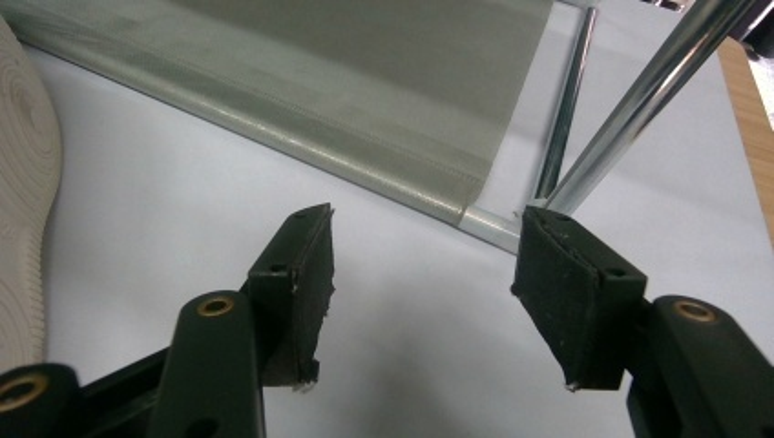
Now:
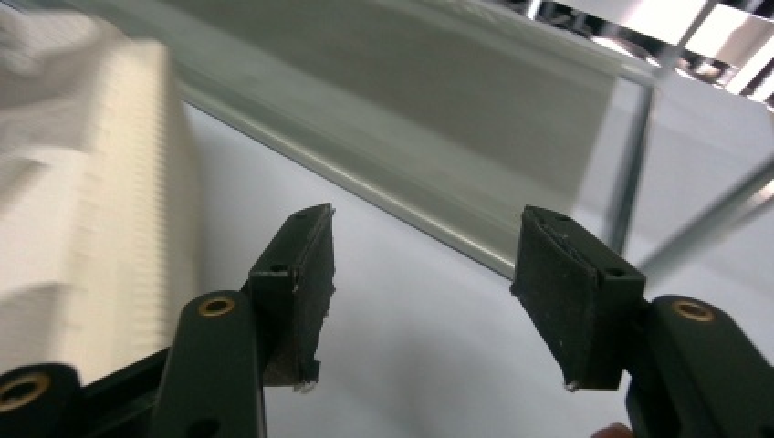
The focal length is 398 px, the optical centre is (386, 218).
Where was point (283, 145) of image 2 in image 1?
[164, 90]
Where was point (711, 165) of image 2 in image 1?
hidden
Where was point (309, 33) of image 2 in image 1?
out of view
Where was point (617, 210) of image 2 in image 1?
[554, 135]
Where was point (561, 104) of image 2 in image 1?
[492, 31]
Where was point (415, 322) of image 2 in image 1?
hidden
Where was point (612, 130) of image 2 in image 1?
[548, 54]
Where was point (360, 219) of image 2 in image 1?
[257, 167]
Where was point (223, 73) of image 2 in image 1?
[92, 17]
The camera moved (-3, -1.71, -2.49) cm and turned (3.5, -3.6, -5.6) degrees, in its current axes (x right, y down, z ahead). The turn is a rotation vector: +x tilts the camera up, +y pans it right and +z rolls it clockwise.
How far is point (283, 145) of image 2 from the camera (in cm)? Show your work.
In image 1: (164, 90)
Lens distortion: small
Without the rotation = (164, 90) rotated by (-3.5, 3.6, 5.6) degrees = (211, 101)
Disparity in x = 211 − 283 = -72 px
Pixels from centre = 211 − 386 = -175 px
Depth = (focal length × move right − pixels from centre × move ahead) / disparity = (398 × (-3) − (-175) × (-2.49)) / (-72) = (-1194 − 435.75) / (-72) = -1629.75 / (-72) = 22.6 cm
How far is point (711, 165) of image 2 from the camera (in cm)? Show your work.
In image 1: hidden, so can't triangulate
Estimated depth ≈ 27.6 cm
